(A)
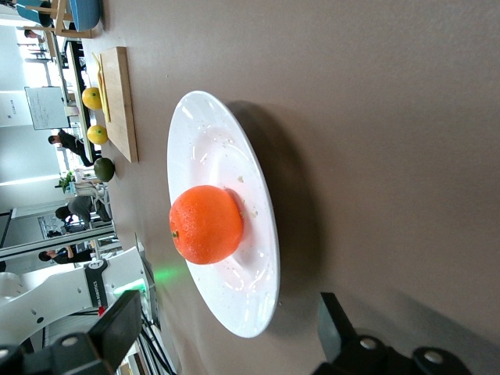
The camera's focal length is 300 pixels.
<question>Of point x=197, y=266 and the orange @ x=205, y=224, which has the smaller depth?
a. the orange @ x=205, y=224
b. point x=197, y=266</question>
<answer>a. the orange @ x=205, y=224</answer>
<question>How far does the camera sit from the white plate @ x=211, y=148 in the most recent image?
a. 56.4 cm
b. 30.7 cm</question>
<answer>b. 30.7 cm</answer>
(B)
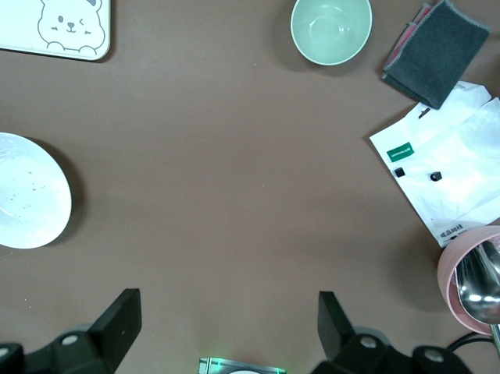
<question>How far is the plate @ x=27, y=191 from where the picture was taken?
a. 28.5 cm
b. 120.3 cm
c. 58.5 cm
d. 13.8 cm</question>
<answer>c. 58.5 cm</answer>
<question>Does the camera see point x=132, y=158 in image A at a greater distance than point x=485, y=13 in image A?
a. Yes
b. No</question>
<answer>a. Yes</answer>
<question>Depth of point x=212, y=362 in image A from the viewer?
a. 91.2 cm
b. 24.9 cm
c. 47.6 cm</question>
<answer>c. 47.6 cm</answer>
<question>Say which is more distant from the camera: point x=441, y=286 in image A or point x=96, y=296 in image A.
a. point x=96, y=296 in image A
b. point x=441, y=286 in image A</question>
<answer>a. point x=96, y=296 in image A</answer>
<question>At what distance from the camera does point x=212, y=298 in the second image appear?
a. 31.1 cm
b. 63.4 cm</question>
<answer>b. 63.4 cm</answer>
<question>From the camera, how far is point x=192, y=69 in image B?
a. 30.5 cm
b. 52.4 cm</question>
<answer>b. 52.4 cm</answer>
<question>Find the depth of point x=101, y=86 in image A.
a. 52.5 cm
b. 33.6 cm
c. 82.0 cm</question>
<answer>c. 82.0 cm</answer>
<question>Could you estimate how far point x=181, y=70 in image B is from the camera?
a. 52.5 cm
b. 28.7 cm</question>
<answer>a. 52.5 cm</answer>
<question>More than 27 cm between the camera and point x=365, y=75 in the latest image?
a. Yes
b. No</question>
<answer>a. Yes</answer>
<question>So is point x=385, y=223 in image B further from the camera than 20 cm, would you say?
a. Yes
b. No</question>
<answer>a. Yes</answer>
